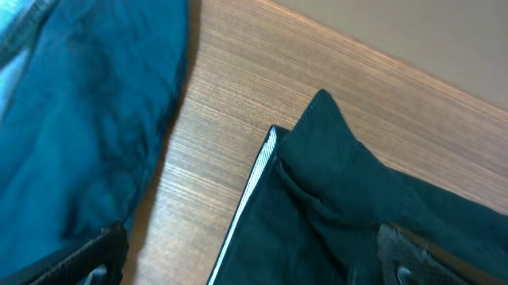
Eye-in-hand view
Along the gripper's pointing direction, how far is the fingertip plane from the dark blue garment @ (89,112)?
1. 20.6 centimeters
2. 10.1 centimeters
2
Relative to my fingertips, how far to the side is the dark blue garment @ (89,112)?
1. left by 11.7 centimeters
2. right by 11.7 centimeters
1
